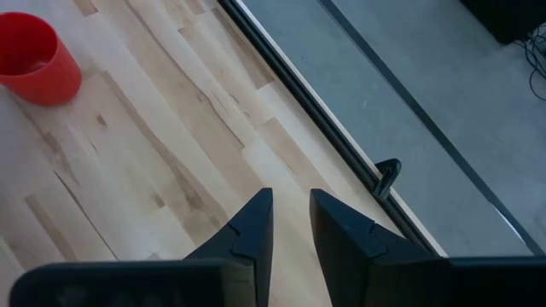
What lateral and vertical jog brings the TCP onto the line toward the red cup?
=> left 27.8 cm, then up 2.9 cm
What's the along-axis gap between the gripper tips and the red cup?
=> about 23.3 cm
